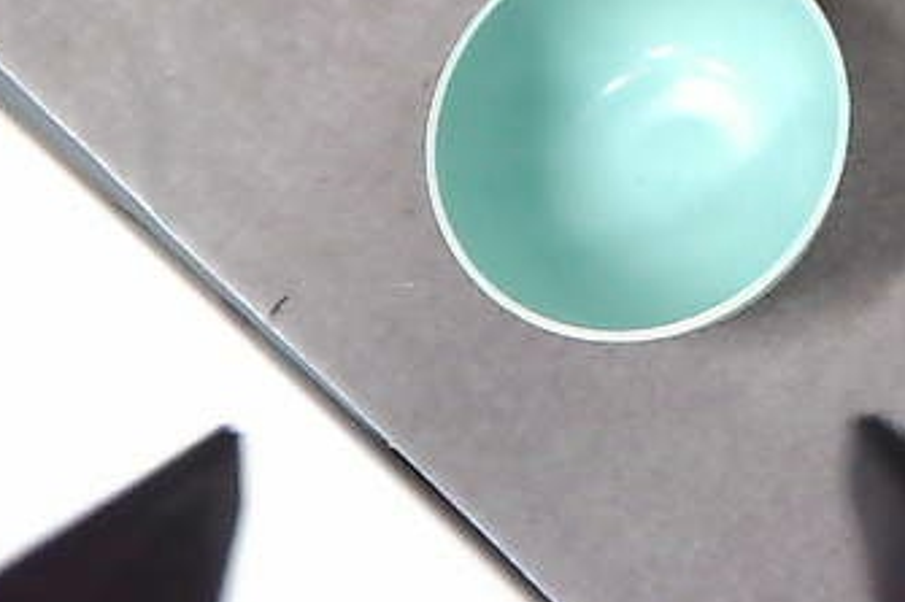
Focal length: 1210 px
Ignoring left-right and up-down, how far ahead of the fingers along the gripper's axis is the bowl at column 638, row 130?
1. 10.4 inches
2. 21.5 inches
1.
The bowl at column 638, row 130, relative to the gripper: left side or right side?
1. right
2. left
1.
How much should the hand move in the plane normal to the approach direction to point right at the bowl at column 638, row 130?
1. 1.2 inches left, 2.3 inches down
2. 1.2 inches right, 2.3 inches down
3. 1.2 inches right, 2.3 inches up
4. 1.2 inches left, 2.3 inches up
2.
